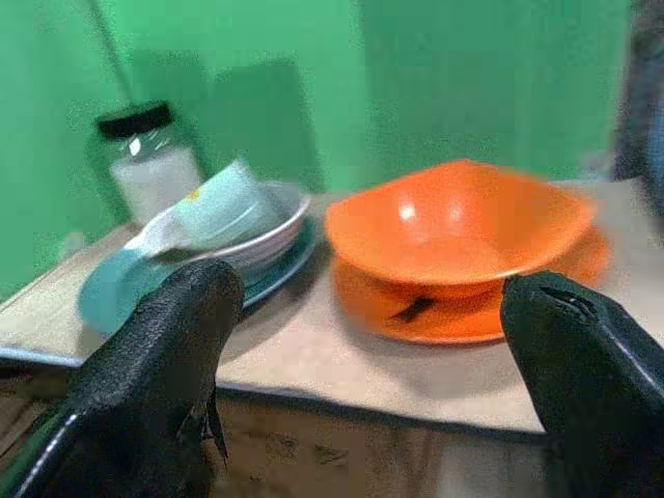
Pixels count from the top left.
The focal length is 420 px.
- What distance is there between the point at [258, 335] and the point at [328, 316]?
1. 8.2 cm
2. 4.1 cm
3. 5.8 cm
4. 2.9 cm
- 3
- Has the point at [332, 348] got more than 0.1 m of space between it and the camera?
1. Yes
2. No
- 1
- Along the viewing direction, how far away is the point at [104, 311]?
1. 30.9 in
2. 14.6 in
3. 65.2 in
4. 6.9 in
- 2
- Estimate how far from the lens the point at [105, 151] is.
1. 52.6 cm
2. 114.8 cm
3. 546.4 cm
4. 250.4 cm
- 1
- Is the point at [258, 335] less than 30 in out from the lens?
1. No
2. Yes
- 2
